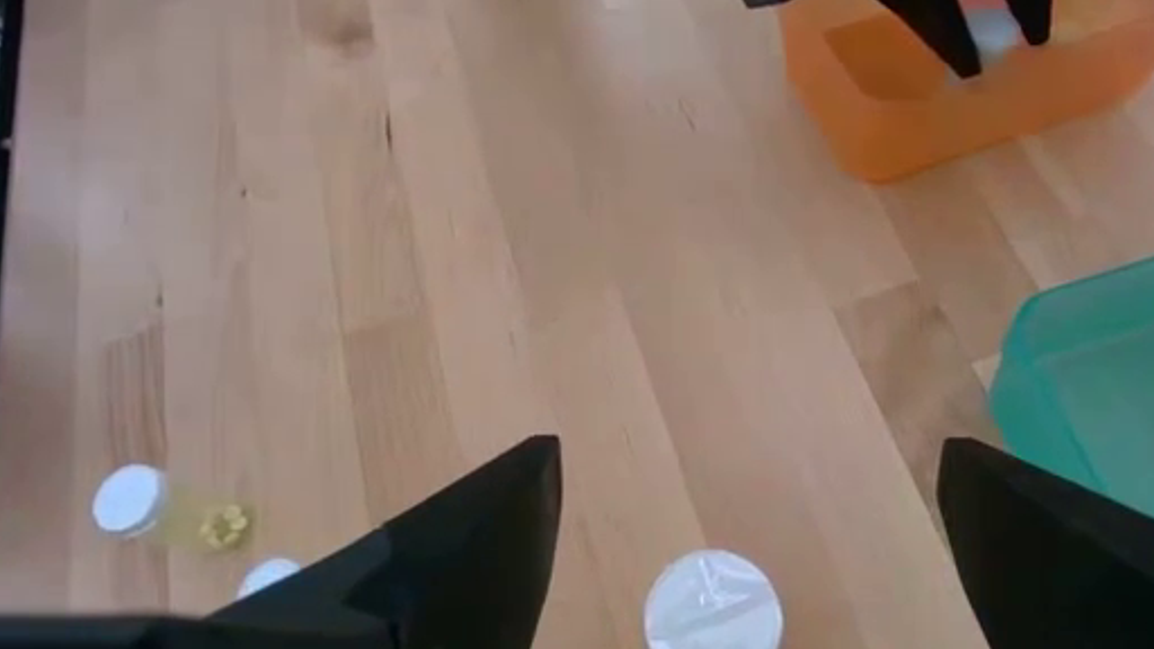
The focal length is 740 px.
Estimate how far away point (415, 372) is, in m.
0.365
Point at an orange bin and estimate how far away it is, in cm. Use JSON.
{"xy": [900, 116], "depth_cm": 33.7}
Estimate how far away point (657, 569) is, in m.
0.315
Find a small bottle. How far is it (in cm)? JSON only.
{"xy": [149, 510], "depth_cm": 28.0}
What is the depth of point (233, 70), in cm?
47.1
